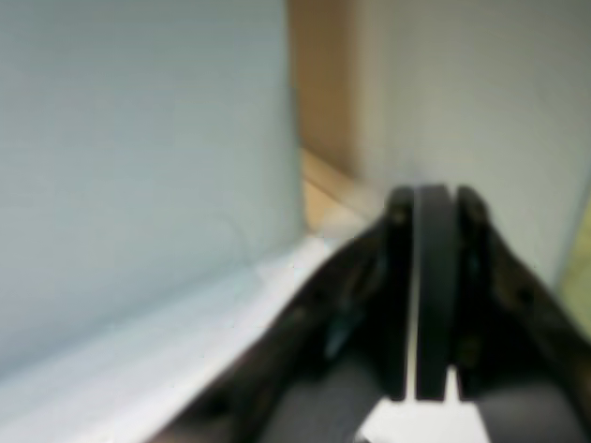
1. Straight-line distance, the point at (18, 426) to the point at (124, 287), in cm? Just the number.
17.0
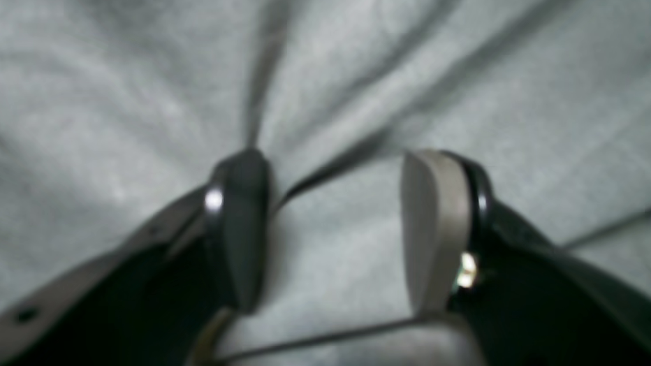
2. Straight-line distance, the point at (593, 107) to the point at (356, 211), in cm? Just the number.
7.5
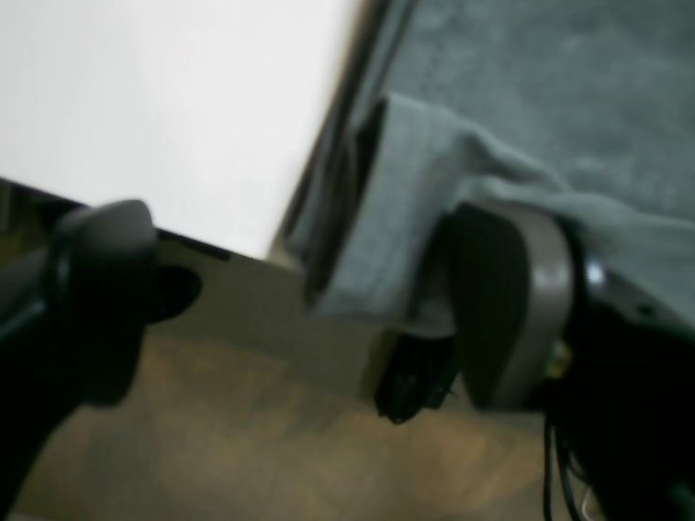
3. Straight-line distance, the t-shirt seen at (629, 109) to the brownish floor seen at (263, 476), in cm? Just the number.
111.1
